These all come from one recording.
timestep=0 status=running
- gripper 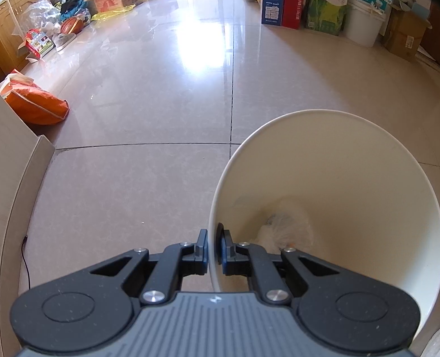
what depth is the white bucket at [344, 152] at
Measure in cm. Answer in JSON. {"value_cm": 20.6}
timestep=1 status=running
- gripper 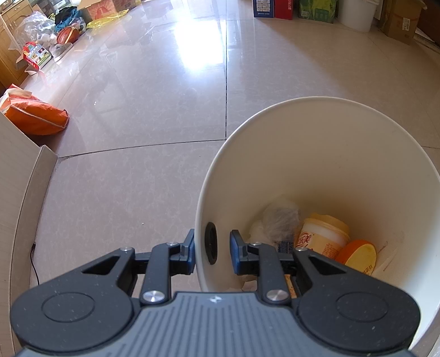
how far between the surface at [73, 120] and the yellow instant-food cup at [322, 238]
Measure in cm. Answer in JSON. {"value_cm": 85.1}
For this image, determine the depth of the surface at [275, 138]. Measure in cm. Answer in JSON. {"value_cm": 19.2}
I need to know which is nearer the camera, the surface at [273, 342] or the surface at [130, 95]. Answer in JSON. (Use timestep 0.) {"value": "surface at [273, 342]"}
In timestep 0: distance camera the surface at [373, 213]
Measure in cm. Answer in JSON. {"value_cm": 20.5}
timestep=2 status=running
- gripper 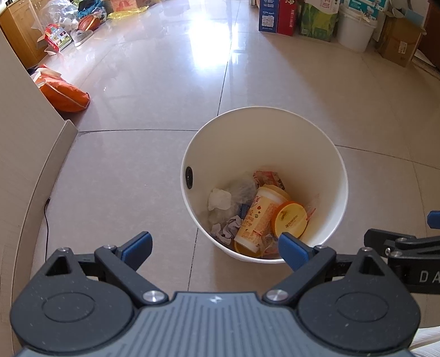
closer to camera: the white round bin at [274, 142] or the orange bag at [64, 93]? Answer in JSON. {"value": "white round bin"}
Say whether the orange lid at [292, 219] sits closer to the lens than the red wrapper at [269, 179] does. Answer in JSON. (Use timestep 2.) {"value": true}
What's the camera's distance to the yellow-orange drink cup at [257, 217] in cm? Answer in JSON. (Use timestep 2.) {"value_cm": 40.2}
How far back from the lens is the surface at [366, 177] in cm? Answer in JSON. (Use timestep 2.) {"value_cm": 56.2}
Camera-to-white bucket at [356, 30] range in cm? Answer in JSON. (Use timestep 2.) {"value_cm": 83.3}
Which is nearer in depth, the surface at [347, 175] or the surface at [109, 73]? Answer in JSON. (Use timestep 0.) {"value": "surface at [347, 175]"}
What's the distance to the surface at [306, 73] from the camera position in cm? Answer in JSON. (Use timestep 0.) {"value_cm": 65.0}
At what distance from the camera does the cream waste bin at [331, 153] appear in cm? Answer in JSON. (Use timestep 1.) {"value_cm": 20.2}
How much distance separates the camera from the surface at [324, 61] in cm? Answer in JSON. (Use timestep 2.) {"value_cm": 85.8}
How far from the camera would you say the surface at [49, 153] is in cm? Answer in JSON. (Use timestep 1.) {"value_cm": 52.3}
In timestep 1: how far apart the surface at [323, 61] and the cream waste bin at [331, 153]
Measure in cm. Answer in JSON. {"value_cm": 65.0}
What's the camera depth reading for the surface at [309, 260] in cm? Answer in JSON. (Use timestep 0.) {"value_cm": 8.2}
